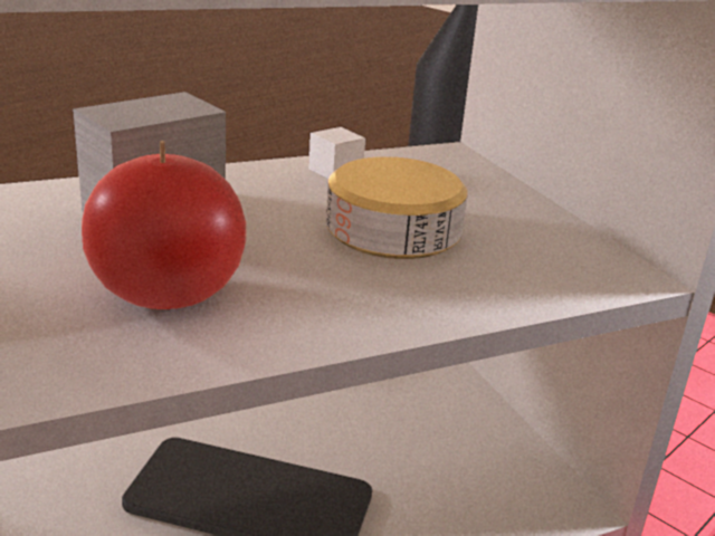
### depth from camera for the phone at 244,494
(Unit: inches)
22

### Checking: how far is the can at 396,207 from my camera right now? (Unit: inches)
19

### I want to know how far the spot at pixel 678,248 is from the camera. (Unit: inches)
20

### Say the depth of the spot at pixel 41,426. (Unit: inches)
14

